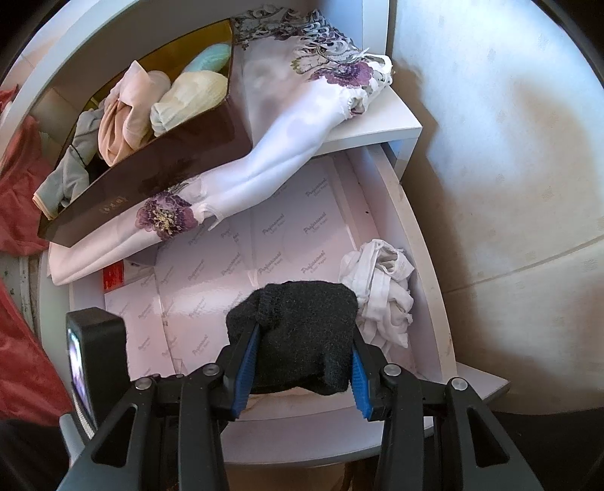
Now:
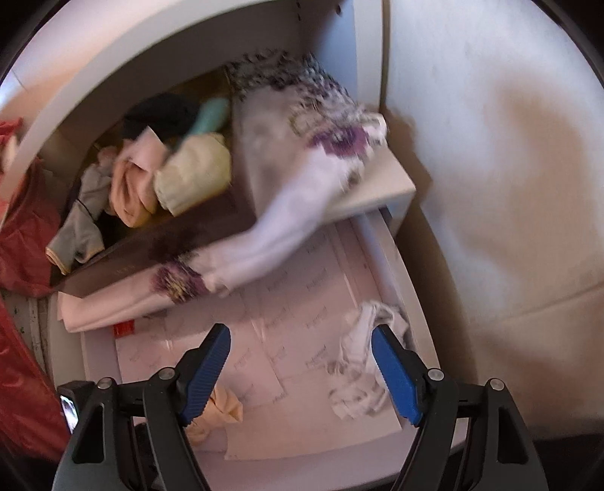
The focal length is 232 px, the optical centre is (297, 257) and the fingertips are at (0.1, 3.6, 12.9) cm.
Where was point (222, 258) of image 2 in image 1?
[214, 185]
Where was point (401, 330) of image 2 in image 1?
[407, 272]
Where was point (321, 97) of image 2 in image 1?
[325, 45]
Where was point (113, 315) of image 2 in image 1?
[99, 258]
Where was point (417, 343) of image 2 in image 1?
[424, 289]
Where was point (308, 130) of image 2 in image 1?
[311, 68]
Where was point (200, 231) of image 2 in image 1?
[193, 161]
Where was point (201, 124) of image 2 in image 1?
[199, 64]
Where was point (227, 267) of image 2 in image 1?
[218, 194]
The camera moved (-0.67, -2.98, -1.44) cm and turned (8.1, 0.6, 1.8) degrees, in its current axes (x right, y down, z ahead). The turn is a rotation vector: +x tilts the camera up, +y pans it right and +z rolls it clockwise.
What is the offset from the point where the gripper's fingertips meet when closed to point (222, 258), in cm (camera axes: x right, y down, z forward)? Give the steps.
Same point in image 1: (214, 185)
Lens distortion: too large to triangulate
Depth by eye: about 17.8 cm
Right of the camera: about -6.0 cm
Down from the camera: about 0.1 cm
From the fingertips = (right, down, depth) - fingertips = (-6.0, 0.1, 17.8) - (0.1, 3.6, 12.9) = (-6.1, -3.5, 4.9) cm
Between the fingers? no
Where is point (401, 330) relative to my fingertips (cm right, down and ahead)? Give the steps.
Same point in image 1: (407, 272)
Lens distortion: too large to triangulate
Depth by eye: about 22.5 cm
Right of the camera: about 11.2 cm
Down from the camera: about 7.9 cm
From the fingertips = (right, down, depth) - fingertips = (11.2, 7.9, 22.5) - (0.1, 3.6, 12.9) = (11.1, 4.3, 9.6) cm
Between the fingers? no
